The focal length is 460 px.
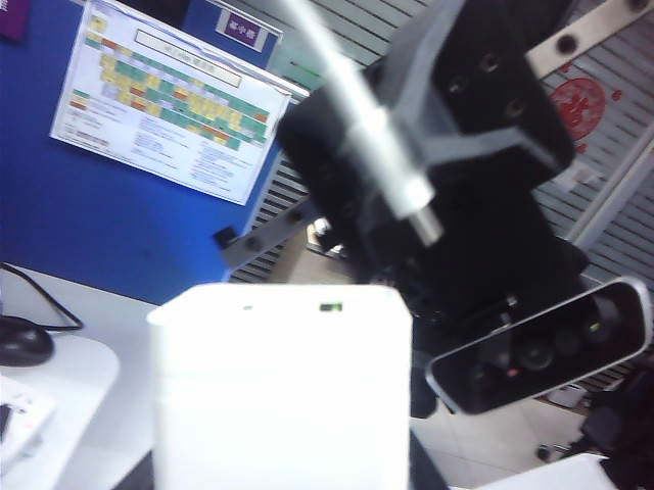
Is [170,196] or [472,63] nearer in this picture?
[472,63]

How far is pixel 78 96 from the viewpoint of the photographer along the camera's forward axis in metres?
0.712

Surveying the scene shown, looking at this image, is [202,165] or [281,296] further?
[202,165]

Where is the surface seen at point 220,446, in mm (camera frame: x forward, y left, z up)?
(74, 18, -32)

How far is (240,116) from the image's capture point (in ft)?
2.457

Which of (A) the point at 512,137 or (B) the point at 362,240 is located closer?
(A) the point at 512,137

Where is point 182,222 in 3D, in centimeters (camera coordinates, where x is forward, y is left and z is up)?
(81.2, 26.8, 4.2)

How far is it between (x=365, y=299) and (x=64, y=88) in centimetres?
78.5

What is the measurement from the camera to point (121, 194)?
0.780 meters

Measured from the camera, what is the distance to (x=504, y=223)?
0.153 metres

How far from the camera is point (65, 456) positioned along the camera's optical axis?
0.503 m

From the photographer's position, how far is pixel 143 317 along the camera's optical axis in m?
0.812

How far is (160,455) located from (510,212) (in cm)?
12.2

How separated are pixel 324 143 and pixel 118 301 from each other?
2.565 ft

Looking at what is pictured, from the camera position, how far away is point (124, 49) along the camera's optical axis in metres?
0.693

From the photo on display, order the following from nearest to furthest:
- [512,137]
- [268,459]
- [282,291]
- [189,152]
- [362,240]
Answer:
[268,459]
[282,291]
[512,137]
[362,240]
[189,152]

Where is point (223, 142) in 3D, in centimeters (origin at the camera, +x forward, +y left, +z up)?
(76.2, 18.5, 17.0)

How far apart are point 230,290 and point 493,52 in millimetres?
102

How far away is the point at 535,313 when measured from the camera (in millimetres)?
162

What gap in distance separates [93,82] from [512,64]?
0.735m

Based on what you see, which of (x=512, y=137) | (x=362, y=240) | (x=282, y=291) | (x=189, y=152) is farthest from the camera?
(x=189, y=152)

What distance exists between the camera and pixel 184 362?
73 millimetres
